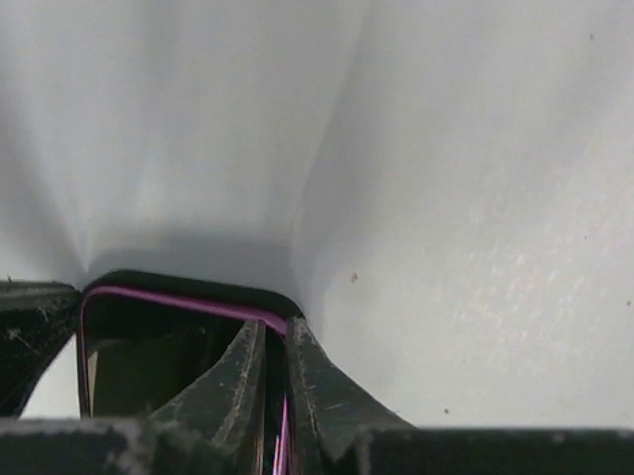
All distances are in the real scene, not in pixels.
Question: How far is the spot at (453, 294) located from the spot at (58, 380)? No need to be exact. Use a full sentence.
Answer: The actual distance between the spot at (453, 294) and the spot at (58, 380) is close to 15 centimetres.

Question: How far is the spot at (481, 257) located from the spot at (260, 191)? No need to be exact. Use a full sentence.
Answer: The actual distance between the spot at (481, 257) and the spot at (260, 191) is close to 7 centimetres.

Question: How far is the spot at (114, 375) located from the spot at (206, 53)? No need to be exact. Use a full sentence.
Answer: The actual distance between the spot at (114, 375) and the spot at (206, 53) is close to 11 centimetres.

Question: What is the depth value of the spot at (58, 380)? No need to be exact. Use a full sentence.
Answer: Along the camera's viewing axis, the spot at (58, 380) is 19 centimetres out.

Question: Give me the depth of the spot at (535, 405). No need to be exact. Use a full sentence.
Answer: The spot at (535, 405) is at a depth of 17 centimetres.

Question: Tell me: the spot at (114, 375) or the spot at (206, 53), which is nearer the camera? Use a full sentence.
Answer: Of the spot at (114, 375) and the spot at (206, 53), the shallower in depth is the spot at (206, 53).

